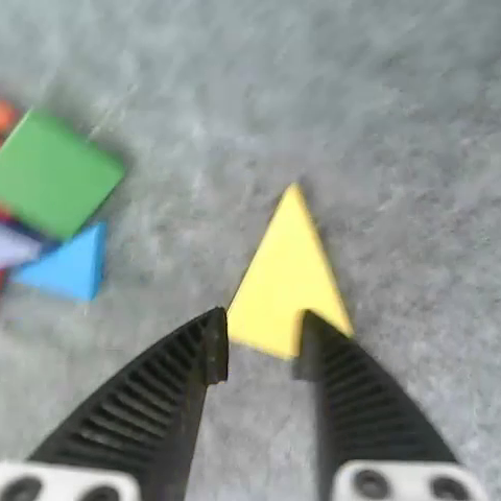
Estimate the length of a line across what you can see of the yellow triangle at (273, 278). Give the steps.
True span ~ 3.9 cm
Edge pixels: (236, 292), (326, 258)
Apparent span = sqrt((326 - 236)**2 + (292 - 258)**2) = 96 px
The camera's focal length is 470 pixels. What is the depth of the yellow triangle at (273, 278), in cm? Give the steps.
Depth = focal length * true span / apparent span = 470 * 3.9 / 96 = 19.1 cm
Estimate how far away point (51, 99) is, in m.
0.17
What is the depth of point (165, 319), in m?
0.20
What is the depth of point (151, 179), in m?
0.18
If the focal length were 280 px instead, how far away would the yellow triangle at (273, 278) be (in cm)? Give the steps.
Depth = focal length * true span / apparent span = 280 * 3.9 / 96 = 11.4 cm
